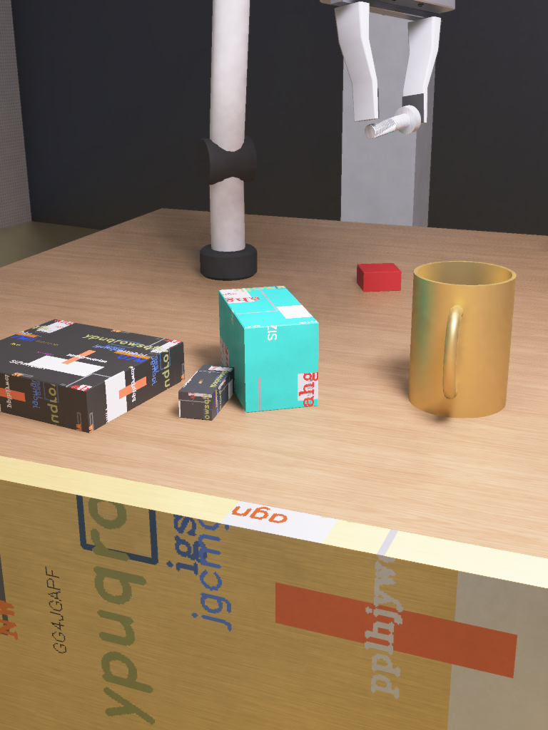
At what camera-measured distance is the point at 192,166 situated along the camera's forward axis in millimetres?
4165

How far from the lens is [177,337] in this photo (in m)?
0.994

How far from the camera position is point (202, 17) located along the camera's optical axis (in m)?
3.921

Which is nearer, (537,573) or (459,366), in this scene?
(537,573)

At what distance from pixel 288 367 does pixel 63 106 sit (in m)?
3.943

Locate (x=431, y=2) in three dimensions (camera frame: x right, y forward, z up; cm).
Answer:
(12.8, 77.8, 29.5)

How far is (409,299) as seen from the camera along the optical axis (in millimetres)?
1124

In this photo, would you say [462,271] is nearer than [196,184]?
Yes

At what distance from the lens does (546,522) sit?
62.4 cm

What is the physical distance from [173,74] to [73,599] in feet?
12.791

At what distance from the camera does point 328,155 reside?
3.824 meters

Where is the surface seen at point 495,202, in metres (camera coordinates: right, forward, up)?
(0.821, 3.542, 0.604)

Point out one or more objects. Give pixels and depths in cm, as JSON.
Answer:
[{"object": "bolt", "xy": [401, 122], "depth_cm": 79.4}]

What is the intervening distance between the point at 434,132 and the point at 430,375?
116.70 inches

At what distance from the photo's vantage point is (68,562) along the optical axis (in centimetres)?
42.1

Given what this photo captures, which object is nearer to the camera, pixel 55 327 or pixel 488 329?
pixel 488 329

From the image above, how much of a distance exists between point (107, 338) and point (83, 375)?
0.310ft

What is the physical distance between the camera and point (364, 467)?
2.309 feet
